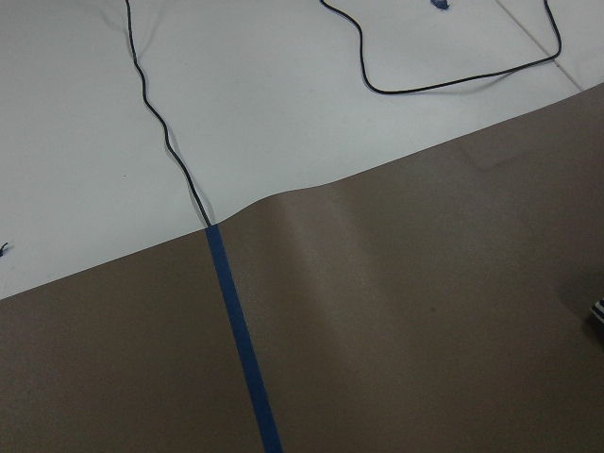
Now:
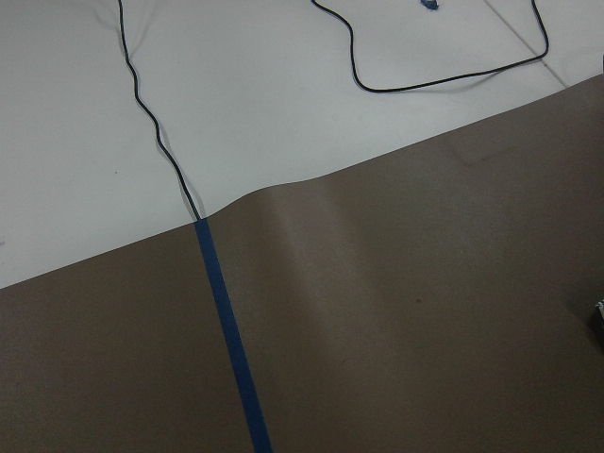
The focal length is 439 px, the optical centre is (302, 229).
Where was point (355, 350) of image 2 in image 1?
[369, 360]
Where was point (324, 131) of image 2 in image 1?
[333, 134]
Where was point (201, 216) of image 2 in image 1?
[211, 222]
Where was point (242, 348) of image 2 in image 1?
[254, 357]
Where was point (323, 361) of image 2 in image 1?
[336, 371]
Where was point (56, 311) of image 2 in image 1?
[67, 319]
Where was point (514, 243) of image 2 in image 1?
[530, 250]
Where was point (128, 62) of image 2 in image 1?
[136, 64]
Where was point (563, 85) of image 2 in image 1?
[577, 87]
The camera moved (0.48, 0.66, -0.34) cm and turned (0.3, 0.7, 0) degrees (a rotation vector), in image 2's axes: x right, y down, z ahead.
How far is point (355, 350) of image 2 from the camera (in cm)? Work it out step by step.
Match in image 1: (369, 360)
Lens distortion: small
Without the rotation = (369, 360) rotated by (-0.3, -0.7, 0) degrees = (364, 362)
Disparity in y = 362 − 350 = 12 px
Pixels from centre = 362 − 229 = 133 px
Depth = (focal length × move down − pixels from centre × move ahead) / disparity = (439 × 0.66 − 133 × (-0.34)) / 12 = (289.74 − (-45.22)) / 12 = 334.96 / 12 = 27.9 cm
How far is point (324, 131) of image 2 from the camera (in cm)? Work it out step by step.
Match in image 1: (333, 134)
Lens distortion: small
Without the rotation = (333, 134) rotated by (-0.3, -0.7, 0) degrees = (328, 136)
Disparity in y = 136 − 131 = 5 px, too small to triangulate
Estimated depth ≈ 49.4 cm
